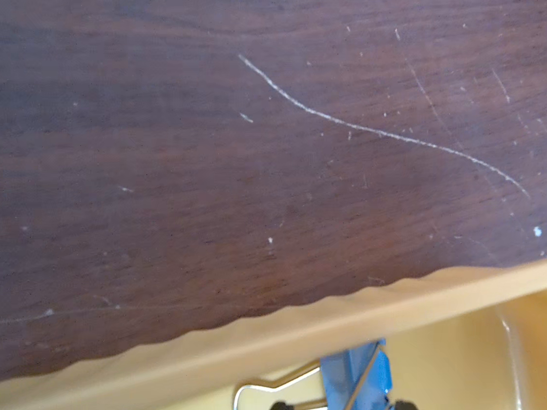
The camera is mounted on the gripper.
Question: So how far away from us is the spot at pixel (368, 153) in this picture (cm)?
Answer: 12.9

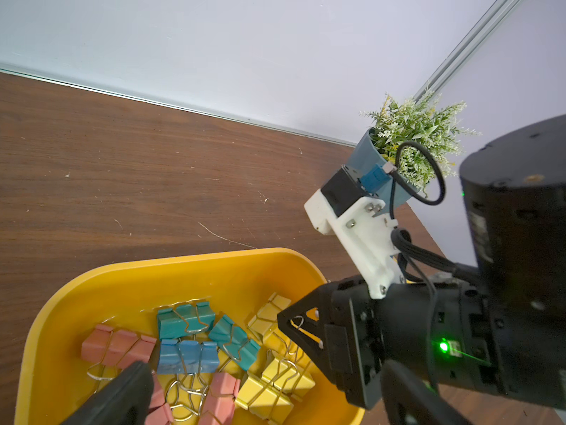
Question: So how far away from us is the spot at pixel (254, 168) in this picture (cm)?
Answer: 43.3

